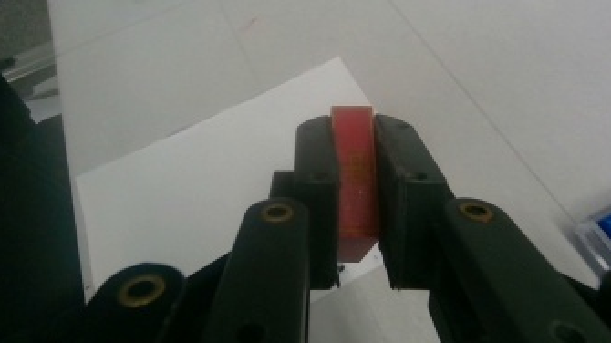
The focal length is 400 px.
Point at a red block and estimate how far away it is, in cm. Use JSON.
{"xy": [351, 117], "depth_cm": 11.1}
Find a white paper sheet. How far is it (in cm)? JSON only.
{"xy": [165, 199], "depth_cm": 18.8}
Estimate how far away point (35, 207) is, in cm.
20.5
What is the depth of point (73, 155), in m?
0.206
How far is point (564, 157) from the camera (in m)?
0.176
